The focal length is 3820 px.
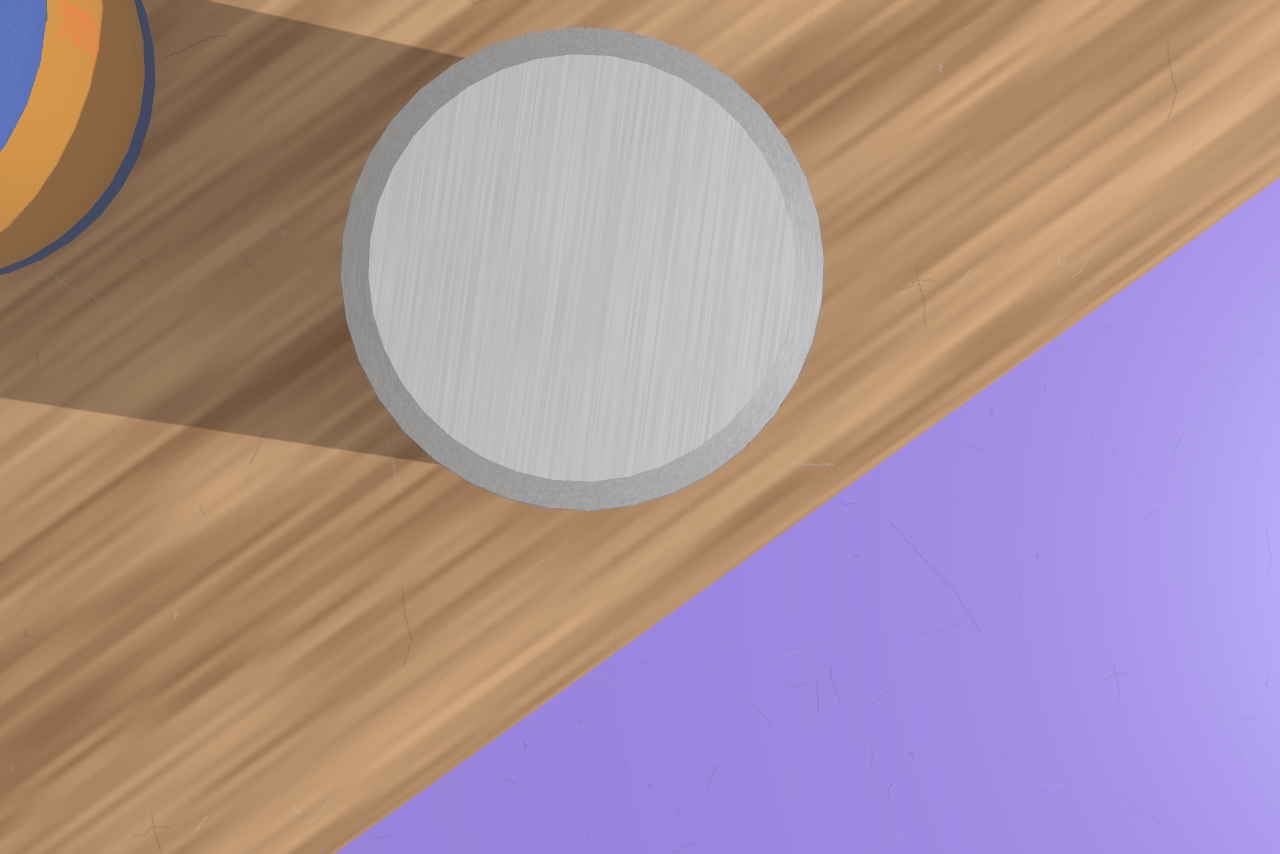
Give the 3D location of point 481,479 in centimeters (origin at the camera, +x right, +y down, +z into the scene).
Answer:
(-2.2, 0.7, 52.2)

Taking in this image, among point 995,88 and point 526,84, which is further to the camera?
point 995,88

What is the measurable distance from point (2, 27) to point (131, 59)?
113mm

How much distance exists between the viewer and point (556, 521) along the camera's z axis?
25.24 inches

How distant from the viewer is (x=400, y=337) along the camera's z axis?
1.701 ft

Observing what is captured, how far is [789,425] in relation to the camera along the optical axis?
2.103 feet

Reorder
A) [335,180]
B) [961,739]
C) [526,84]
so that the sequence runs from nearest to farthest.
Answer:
[526,84] < [335,180] < [961,739]

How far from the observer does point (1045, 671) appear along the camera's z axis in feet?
5.068

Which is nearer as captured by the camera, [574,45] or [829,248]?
[574,45]

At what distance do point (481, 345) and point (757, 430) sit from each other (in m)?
0.039

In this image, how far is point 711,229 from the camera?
1.701 ft

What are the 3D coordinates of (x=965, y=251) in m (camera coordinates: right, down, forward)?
(0.055, -0.029, 0.641)

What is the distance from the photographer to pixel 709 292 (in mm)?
519

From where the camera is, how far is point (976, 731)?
1.545 m

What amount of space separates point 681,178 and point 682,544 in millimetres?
134

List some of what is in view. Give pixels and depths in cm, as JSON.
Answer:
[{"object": "can", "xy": [582, 268], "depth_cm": 51.8}]

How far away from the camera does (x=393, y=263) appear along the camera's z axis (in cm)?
51.8

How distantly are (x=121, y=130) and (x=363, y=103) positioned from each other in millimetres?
47
